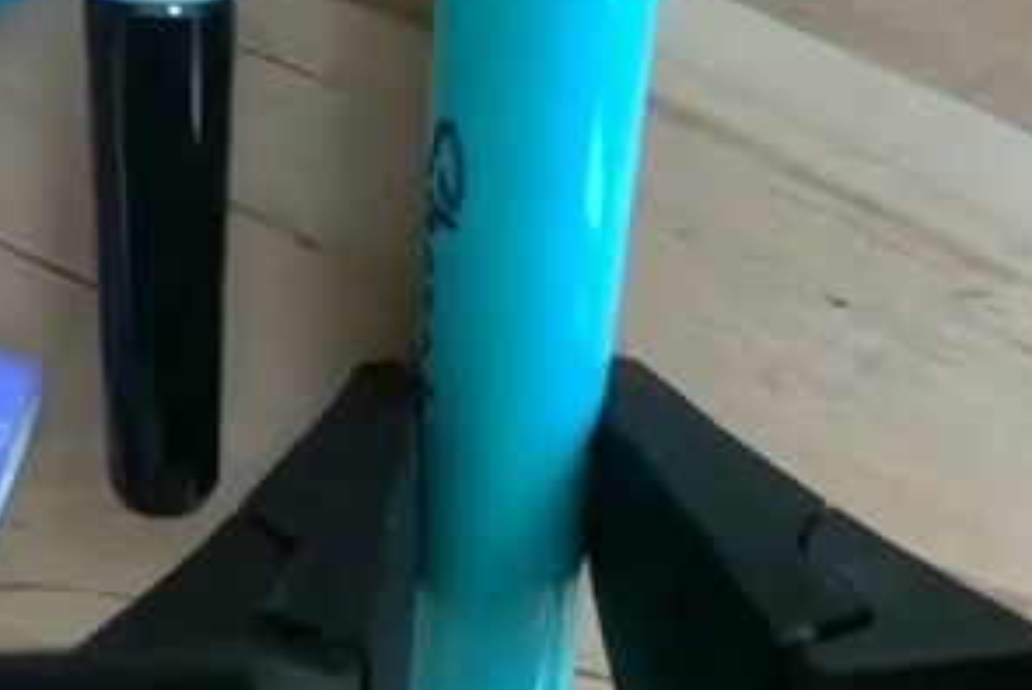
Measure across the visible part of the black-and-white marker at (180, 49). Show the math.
Actual span ≈ 1.0 cm
Endpoints: (89, 51), (232, 49)
Apparent span = sqrt((232 - 89)^2 + (51 - 49)^2) = 143 px
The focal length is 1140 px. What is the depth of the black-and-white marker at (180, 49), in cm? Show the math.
Distance = focal length * actual span / apparent span = 1140 * 1.0 / 143 = 8.0 cm
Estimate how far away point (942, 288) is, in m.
0.099
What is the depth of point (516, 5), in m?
0.078
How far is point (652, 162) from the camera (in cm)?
9.3
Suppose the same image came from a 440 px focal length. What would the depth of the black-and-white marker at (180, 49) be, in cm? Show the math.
Distance = focal length * actual span / apparent span = 440 * 1.0 / 143 = 3.1 cm
